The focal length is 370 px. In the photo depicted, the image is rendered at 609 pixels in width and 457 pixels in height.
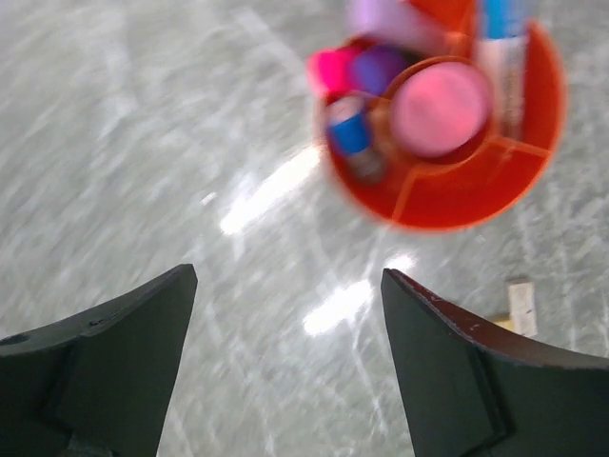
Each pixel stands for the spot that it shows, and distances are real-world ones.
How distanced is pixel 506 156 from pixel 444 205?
0.054m

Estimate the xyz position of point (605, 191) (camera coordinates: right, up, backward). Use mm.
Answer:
(260, 34, -316)

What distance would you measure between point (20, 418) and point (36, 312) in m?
0.465

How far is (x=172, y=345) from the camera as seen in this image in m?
0.125

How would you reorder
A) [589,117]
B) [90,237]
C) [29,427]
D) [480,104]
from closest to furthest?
1. [29,427]
2. [480,104]
3. [589,117]
4. [90,237]

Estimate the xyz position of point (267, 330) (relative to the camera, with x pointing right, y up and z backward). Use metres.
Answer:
(-0.038, -0.106, -0.395)

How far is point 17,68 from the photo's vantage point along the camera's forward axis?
37.1 cm

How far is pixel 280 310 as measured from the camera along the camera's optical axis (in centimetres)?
38.8

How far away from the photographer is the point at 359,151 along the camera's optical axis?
27.1 cm

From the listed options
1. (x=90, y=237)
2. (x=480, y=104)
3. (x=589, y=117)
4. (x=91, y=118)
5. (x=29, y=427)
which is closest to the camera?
(x=29, y=427)

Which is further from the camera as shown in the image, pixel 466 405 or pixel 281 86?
pixel 281 86

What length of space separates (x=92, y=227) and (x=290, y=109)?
0.813 ft

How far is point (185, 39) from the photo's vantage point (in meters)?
0.340

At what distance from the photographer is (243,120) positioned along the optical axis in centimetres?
34.9

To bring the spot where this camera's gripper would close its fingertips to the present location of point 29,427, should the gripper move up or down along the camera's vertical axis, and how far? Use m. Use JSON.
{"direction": "down", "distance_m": 0.017}

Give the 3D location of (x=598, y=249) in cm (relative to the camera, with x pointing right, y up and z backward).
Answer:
(26.2, -1.7, -32.7)

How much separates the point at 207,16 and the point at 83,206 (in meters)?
0.232

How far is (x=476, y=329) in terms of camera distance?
0.279 ft

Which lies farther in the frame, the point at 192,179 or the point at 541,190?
the point at 192,179

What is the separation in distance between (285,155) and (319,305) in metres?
0.153

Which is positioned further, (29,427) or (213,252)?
(213,252)

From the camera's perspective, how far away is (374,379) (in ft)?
1.278

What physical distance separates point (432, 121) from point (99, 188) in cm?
34.5

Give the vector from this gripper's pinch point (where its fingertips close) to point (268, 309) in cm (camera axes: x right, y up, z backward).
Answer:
(-3.0, -6.5, -24.0)

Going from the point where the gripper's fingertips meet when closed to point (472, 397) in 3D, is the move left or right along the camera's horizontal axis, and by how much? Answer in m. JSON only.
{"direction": "right", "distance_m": 0.038}

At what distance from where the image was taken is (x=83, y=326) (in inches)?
3.30

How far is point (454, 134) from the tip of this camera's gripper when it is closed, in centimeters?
10.7
